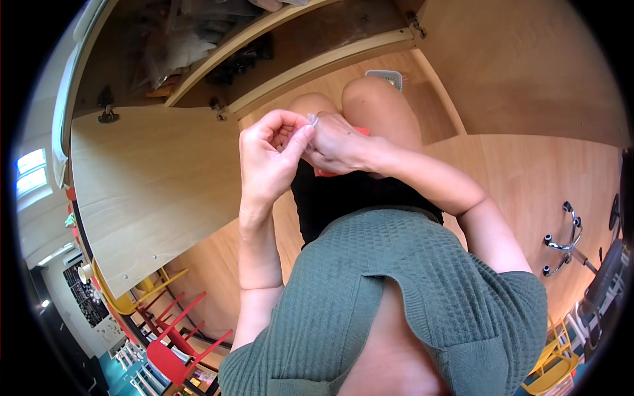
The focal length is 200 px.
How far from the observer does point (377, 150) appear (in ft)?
0.85

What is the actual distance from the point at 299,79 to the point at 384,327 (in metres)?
0.78

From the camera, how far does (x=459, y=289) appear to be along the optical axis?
156mm

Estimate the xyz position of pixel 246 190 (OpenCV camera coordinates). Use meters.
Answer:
(-0.091, -0.007, 0.217)

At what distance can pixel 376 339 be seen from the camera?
0.14 meters

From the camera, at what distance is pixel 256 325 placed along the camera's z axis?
0.24m

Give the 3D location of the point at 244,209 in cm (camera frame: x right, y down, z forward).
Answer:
(-9.9, 1.5, 22.8)

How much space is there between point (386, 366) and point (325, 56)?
2.664 ft

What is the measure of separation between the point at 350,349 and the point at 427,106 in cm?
77.2

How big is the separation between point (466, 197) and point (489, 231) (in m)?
0.07

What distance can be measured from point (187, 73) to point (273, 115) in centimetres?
40.7

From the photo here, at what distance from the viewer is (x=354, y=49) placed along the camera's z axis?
1.933 feet

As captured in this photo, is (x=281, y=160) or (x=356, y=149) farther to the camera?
(x=356, y=149)

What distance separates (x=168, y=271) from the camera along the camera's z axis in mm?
1156

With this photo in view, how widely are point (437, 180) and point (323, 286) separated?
0.21 m

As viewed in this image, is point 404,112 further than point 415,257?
Yes

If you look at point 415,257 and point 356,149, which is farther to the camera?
point 356,149

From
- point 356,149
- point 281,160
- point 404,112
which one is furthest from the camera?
point 404,112

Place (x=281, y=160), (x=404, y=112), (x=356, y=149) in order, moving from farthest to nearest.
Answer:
(x=404, y=112) > (x=356, y=149) > (x=281, y=160)

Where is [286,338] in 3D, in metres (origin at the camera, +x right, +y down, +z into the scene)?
(-0.043, 0.149, 0.172)

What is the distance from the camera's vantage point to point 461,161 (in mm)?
646

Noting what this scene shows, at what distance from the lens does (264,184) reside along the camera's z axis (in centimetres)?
20.9

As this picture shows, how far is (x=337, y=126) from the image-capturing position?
265 mm
